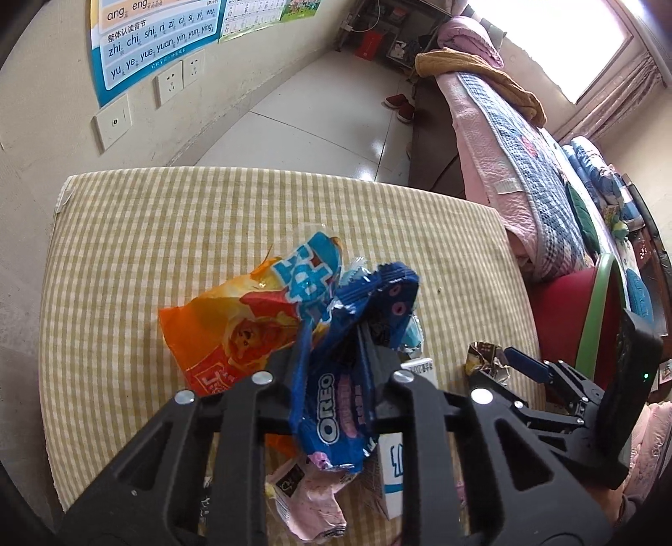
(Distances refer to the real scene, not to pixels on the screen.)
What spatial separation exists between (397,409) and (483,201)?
462 mm

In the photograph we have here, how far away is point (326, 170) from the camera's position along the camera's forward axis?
87.7cm

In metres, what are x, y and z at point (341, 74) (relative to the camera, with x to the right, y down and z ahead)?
(0.047, -1.170, 1.295)

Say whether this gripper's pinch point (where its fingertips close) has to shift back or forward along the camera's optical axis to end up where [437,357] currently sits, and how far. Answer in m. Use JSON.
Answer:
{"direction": "forward", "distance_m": 0.069}

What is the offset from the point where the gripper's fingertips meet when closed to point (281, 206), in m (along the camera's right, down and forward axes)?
(-0.044, -0.083, 0.080)

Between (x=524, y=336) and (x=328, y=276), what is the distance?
28.1cm

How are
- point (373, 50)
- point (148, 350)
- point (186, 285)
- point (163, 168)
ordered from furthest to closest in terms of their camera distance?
point (373, 50) > point (163, 168) > point (186, 285) > point (148, 350)

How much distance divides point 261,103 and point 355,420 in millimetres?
1171

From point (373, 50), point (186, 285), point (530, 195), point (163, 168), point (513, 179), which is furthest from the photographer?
point (373, 50)

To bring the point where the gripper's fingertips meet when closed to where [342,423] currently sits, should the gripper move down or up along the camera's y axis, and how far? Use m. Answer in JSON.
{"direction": "down", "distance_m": 0.046}

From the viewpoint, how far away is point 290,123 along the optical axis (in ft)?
3.05

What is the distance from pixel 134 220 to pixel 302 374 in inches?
7.20

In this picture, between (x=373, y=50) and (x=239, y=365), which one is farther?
(x=373, y=50)

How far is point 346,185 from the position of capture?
0.24 metres

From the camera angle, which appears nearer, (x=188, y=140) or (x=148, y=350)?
(x=148, y=350)

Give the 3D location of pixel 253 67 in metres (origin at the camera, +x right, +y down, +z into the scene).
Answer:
(-0.298, -0.724, 0.718)

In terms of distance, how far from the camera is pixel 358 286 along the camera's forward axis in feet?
0.37

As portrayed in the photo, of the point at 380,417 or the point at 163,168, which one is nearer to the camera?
the point at 380,417

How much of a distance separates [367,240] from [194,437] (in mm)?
199

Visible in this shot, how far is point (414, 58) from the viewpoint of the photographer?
1.52m

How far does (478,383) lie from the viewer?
0.530ft

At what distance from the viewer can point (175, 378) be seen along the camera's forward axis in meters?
0.13

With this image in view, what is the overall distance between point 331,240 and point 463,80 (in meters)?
1.10

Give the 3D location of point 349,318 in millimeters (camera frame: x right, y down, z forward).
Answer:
(6, 23, 106)

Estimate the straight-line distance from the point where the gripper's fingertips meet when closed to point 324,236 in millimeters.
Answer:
49

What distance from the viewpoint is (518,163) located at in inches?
15.47

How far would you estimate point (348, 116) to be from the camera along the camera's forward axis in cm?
108.2
